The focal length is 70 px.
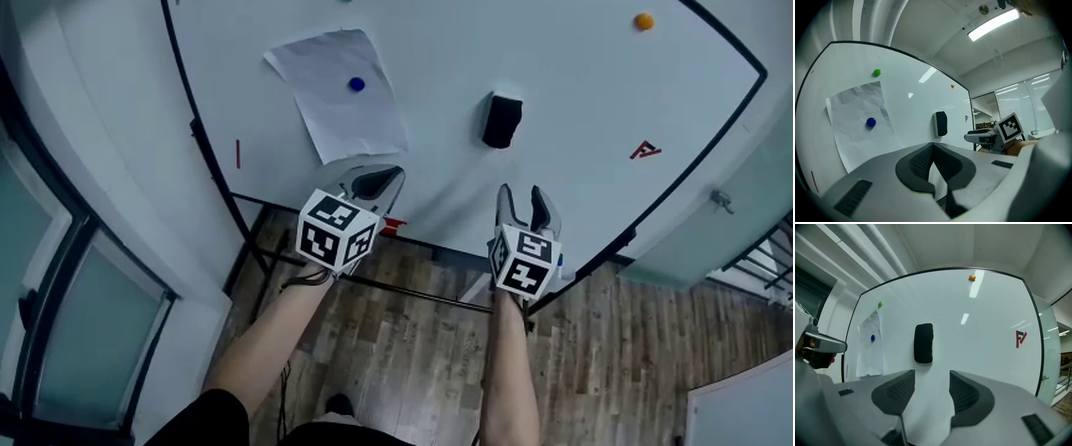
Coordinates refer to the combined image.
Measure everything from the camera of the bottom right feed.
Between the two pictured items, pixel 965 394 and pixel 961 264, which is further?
pixel 961 264

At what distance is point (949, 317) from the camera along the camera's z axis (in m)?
0.240

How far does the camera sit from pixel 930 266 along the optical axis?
152.8cm

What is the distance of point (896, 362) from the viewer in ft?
0.822

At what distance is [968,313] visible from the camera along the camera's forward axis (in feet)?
0.745

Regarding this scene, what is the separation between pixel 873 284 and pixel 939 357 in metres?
1.189

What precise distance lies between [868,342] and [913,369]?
0.282 metres

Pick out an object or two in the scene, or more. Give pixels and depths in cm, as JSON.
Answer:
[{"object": "eraser", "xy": [923, 343], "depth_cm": 20.2}]

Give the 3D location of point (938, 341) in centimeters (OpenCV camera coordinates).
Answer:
(1.5, 1.9, 23.2)

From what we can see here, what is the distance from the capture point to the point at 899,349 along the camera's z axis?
258 mm

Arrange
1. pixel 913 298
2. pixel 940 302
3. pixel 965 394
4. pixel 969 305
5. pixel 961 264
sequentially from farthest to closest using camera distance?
pixel 961 264, pixel 913 298, pixel 940 302, pixel 969 305, pixel 965 394

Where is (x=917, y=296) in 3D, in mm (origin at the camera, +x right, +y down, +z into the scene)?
(-67, -163, 290)

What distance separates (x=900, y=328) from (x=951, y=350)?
0.666 ft

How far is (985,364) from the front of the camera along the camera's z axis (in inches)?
7.28

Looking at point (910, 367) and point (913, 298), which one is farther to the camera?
point (913, 298)

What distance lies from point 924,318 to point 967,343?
0.163 meters

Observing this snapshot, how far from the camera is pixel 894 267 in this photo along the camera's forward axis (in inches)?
19.98

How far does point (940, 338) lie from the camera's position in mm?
233
